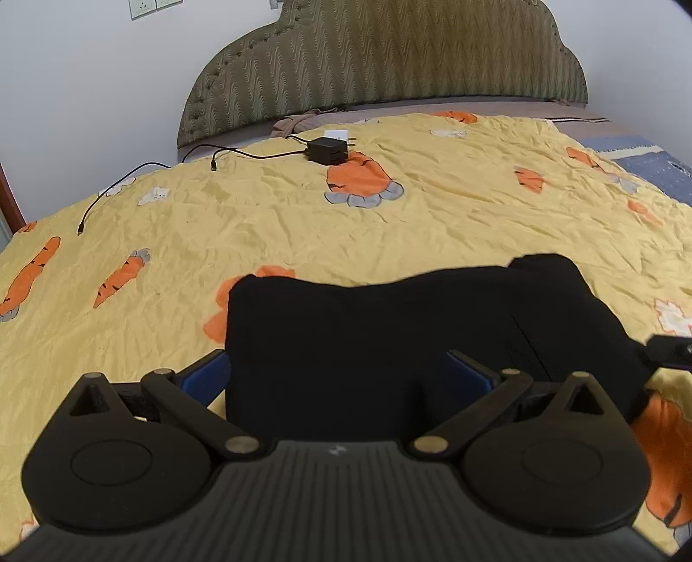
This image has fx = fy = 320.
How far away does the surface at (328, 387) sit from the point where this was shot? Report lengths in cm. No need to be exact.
19 cm.
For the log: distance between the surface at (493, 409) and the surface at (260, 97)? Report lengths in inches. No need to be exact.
45 in.
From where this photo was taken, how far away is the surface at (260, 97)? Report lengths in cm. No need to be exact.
95 cm.
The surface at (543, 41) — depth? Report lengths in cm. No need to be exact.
110 cm.
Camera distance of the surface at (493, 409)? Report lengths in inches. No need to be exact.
3 in.
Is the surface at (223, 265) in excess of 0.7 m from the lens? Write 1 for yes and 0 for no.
0
